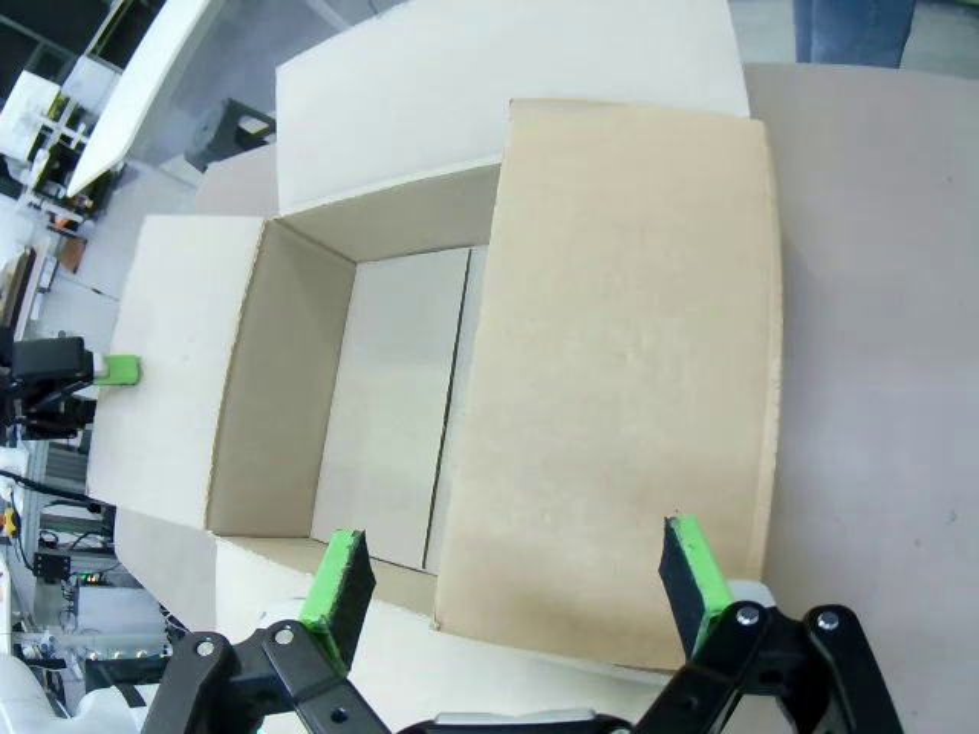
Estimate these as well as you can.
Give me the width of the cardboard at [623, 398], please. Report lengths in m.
roughly 0.12m
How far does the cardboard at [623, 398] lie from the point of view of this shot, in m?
roughly 0.21m
